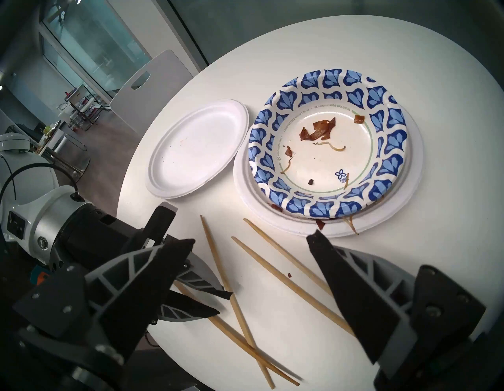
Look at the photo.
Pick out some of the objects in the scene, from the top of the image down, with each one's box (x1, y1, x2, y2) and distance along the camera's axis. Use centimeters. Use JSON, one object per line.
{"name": "white plastic chair", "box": [110, 50, 192, 136], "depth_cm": 89.4}
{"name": "blue patterned paper plate", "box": [248, 69, 408, 218], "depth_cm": 25.1}
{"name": "white plate", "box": [146, 99, 249, 199], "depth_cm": 39.9}
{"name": "white plate", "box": [233, 107, 424, 238], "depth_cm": 18.4}
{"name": "brown food scrap", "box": [309, 120, 329, 141], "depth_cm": 24.9}
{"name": "brown food scrap", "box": [299, 127, 310, 141], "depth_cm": 26.0}
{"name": "wooden chopstick", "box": [200, 215, 275, 389], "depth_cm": 19.4}
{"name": "wooden chopstick", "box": [243, 218, 333, 297], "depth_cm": 19.9}
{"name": "wooden chopstick", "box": [231, 236, 355, 336], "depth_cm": 16.8}
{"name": "wooden chopstick", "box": [174, 281, 300, 386], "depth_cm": 19.7}

